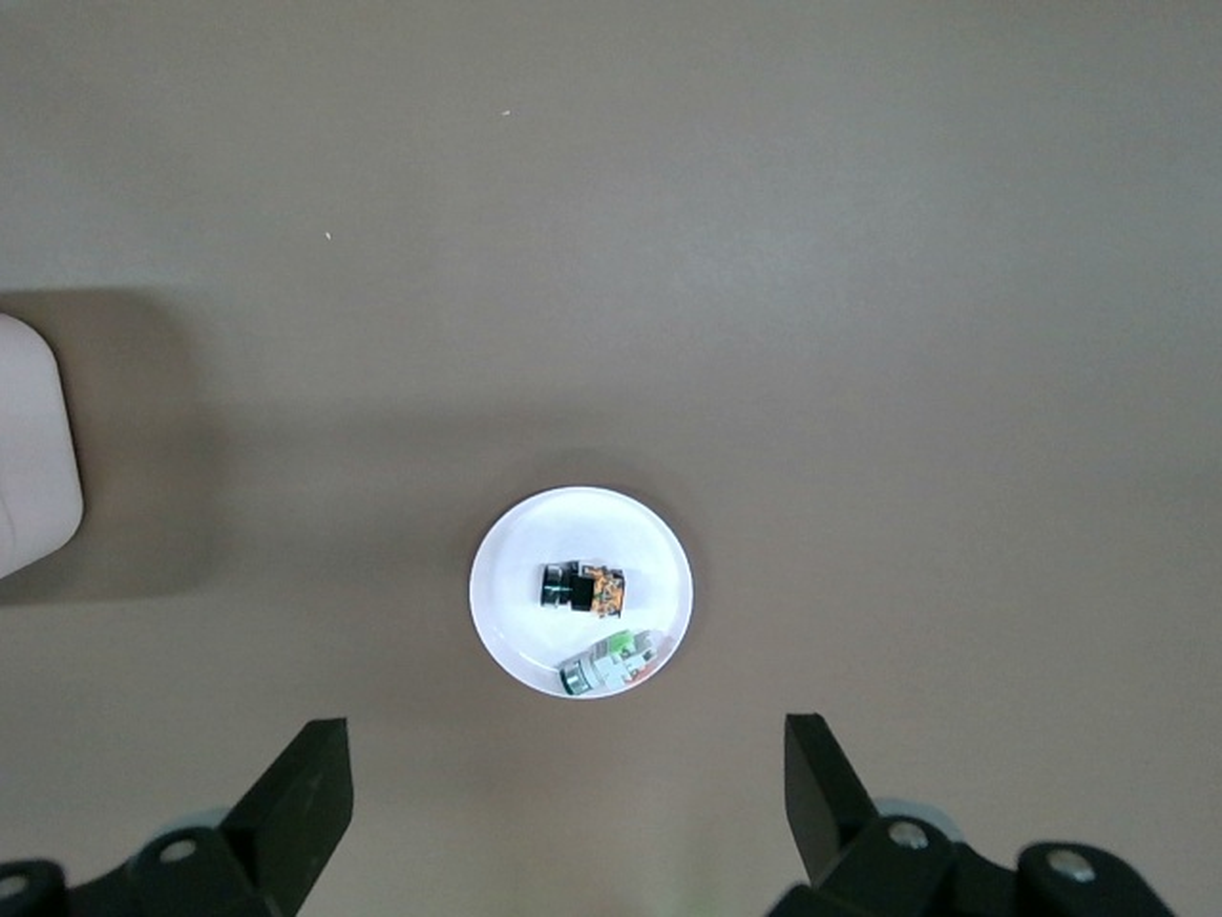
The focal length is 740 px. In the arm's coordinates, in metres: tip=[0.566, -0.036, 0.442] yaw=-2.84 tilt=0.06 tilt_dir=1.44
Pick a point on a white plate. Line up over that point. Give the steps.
White plate: at (569, 524)
Going straight down, the gripper lands at: (610, 442)
Error right in the image ≈ -0.034 m
Error up in the image ≈ -0.067 m
Image right, in the arm's axes = (cos(yaw), sin(yaw)) = (cos(-2.84), sin(-2.84)) = (-0.955, -0.297)
Image up, in the arm's axes = (-sin(yaw), cos(yaw)) = (0.297, -0.955)
Move = error right × image right + error up × image up = -0.034 × (-0.955, -0.297) + (-0.067) × (0.297, -0.955) = (0.013, 0.074) m
New position = tip + move = (0.566, -0.036) + (0.013, 0.074) = (0.579, 0.038) m
Distance to move = √(0.013² + 0.074²) = 0.075 m
Lined up before the move (within 0.02 m)? 0.075 ≥ 0.02, so no
